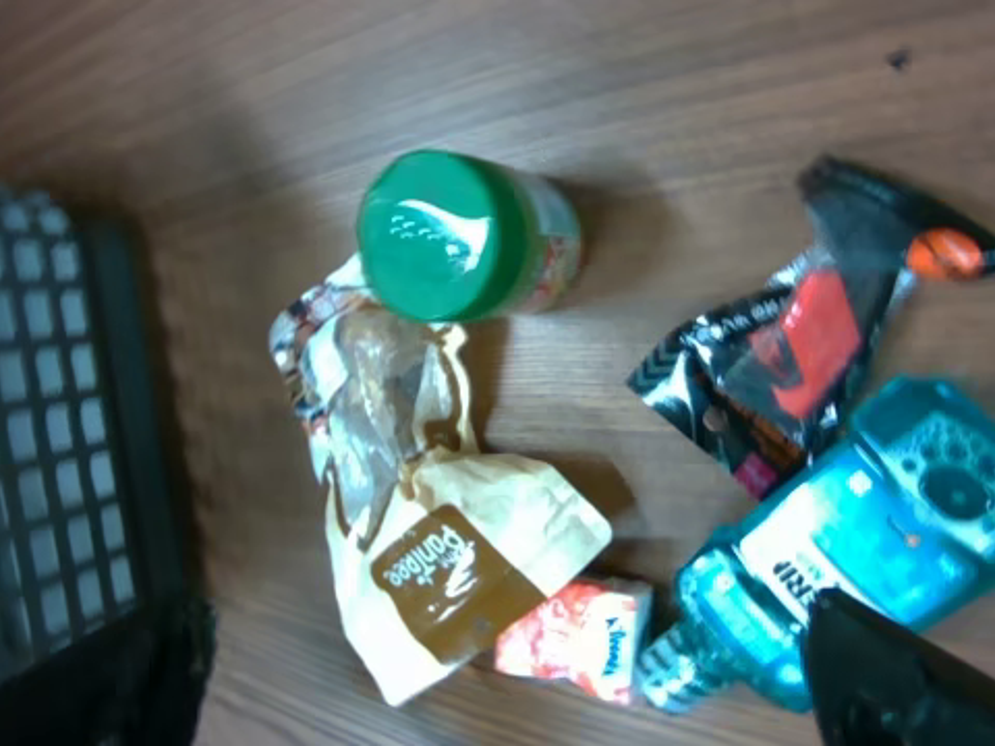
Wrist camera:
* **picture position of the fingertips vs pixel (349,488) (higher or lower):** lower
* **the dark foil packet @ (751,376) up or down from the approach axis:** down
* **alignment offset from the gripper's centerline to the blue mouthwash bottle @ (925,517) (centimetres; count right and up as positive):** 14.1, -6.8
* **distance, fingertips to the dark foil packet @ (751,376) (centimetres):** 20.2
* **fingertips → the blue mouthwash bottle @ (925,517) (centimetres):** 19.4
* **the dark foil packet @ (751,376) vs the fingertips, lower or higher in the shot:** higher
